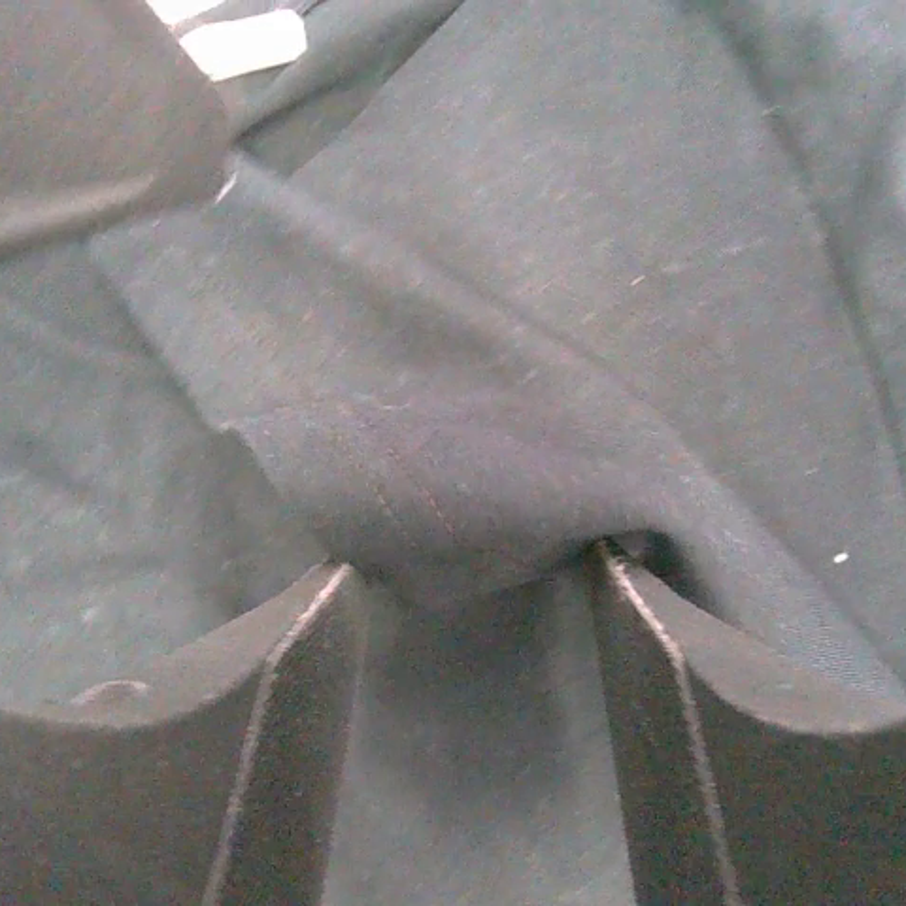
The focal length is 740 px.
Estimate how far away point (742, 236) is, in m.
0.17
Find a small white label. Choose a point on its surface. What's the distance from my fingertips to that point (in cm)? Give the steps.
Where the fingertips would meet: pixel (478, 557), depth ≈ 14.9 cm
Small white label: pixel (234, 48), depth ≈ 17.4 cm
Forward = object depth − fingertip depth = 17.4 − 14.9 = 2.5 cm
Right of the fingertips ≈ -5.8 cm
Down from the fingertips ≈ -11.7 cm
Total distance = √(forward² + right² + down²) = √(2.5² + (-5.8)² + (-11.7)²) = 13.3 cm
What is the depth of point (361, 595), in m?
0.14
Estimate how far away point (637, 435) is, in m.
0.17
